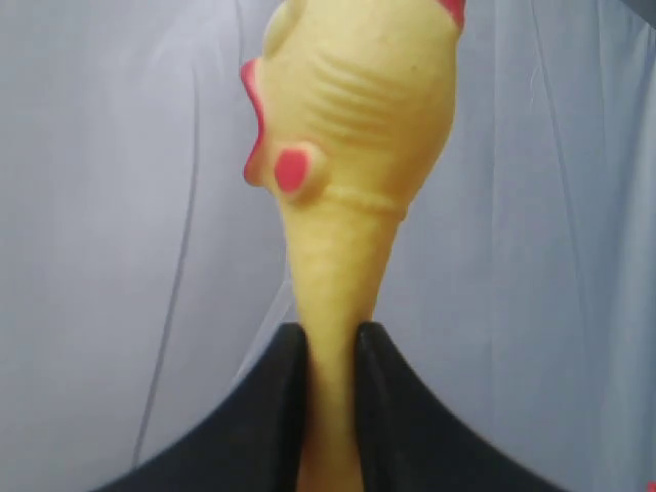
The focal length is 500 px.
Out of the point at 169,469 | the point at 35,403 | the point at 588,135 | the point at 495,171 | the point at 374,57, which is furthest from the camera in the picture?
the point at 588,135

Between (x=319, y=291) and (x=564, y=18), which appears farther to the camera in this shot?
(x=564, y=18)

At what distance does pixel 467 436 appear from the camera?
0.241 ft

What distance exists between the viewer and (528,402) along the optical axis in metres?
0.597

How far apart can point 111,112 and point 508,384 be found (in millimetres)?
499

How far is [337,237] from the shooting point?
109mm

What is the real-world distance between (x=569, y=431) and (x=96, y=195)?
2.000ft

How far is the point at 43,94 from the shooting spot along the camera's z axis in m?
0.342

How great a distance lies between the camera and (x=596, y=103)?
787 mm

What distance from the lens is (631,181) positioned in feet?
2.701

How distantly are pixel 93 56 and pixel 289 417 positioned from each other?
35.5 centimetres

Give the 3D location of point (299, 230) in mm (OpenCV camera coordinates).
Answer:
(-6, 2, 112)

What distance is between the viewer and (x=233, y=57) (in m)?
0.428

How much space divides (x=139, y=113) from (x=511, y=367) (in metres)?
0.480

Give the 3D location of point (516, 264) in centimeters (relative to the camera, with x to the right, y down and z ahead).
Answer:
(23.1, 5.1, 61.9)

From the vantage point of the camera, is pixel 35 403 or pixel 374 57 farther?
pixel 35 403

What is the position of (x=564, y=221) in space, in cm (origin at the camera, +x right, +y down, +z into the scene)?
(32.3, -0.2, 69.3)

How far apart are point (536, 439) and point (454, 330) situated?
0.184m

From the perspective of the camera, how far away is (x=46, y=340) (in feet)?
1.069

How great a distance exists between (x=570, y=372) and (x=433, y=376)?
250 mm

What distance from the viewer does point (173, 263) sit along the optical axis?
37.8 centimetres

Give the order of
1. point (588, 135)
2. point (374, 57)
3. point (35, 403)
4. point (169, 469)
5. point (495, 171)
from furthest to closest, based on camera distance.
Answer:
point (588, 135)
point (495, 171)
point (35, 403)
point (374, 57)
point (169, 469)

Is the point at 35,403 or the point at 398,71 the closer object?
the point at 398,71
